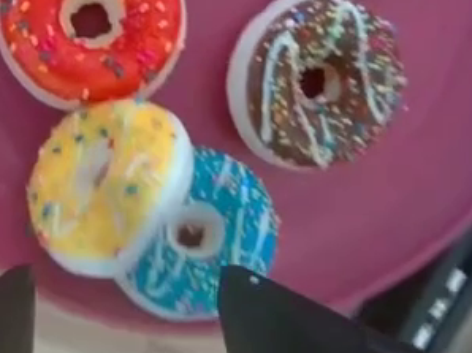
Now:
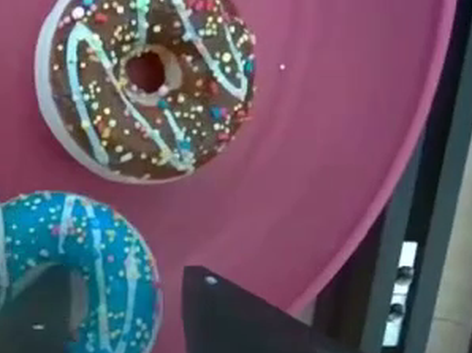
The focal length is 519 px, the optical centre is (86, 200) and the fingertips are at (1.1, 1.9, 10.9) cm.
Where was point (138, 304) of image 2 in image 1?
[263, 249]
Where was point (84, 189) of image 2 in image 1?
[238, 156]
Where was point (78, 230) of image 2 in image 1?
[233, 184]
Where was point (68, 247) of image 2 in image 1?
[221, 195]
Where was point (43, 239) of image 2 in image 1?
[204, 184]
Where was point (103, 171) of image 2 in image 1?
[258, 147]
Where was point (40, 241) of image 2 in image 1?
[201, 184]
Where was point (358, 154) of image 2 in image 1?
[450, 191]
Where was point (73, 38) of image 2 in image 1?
[279, 41]
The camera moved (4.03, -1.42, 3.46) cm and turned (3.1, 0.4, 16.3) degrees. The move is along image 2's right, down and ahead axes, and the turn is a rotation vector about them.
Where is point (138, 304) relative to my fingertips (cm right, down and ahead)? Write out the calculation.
In image 1: (263, 249)
Lens distortion: small
Without the rotation = (263, 249) rotated by (-3.1, -0.4, -16.3) degrees = (270, 226)
Disparity in x = 270 - 138 = 132 px
Pixels from centre = 270 - 86 = 184 px
Depth = (focal length · move right - pixels from centre · move ahead) / disparity = (519 · 4.03 - 184 · 3.46) / 132 = (2091.57 - 636.64) / 132 = 1454.93 / 132 = 11.0 cm
Right of the camera = (x - centre x) · depth / focal length = (138 - 86) · 11.0 / 519 = 1.1 cm
Down from the camera = (y - centre y) · depth / focal length = (304 - 200) · 11.0 / 519 = 2.2 cm
Offset = (right, down, depth) - fingertips = (1.1, 2.2, 11.0) - (1.1, 1.9, 10.9) = (0.0, 0.3, 0.1) cm
Between the fingers? yes
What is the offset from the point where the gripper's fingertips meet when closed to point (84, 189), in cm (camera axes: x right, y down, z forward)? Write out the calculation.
In image 1: (238, 156)
Lens distortion: small
Without the rotation = (238, 156) rotated by (-3.1, -0.4, -16.3) degrees = (219, 144)
Disparity in x = 219 - 84 = 135 px
Pixels from centre = 219 - 86 = 133 px
Depth = (focal length · move right - pixels from centre · move ahead) / disparity = (519 · 4.03 - 133 · 3.46) / 135 = (2091.57 - 460.18) / 135 = 1631.39 / 135 = 12.1 cm
Right of the camera = (x - centre x) · depth / focal length = (84 - 86) · 12.1 / 519 = 0.0 cm
Down from the camera = (y - centre y) · depth / focal length = (189 - 200) · 12.1 / 519 = -0.3 cm
Offset = (right, down, depth) - fingertips = (0.0, -0.3, 12.1) - (1.1, 1.9, 10.9) = (-1.1, -2.2, 1.2) cm
Between the fingers? no
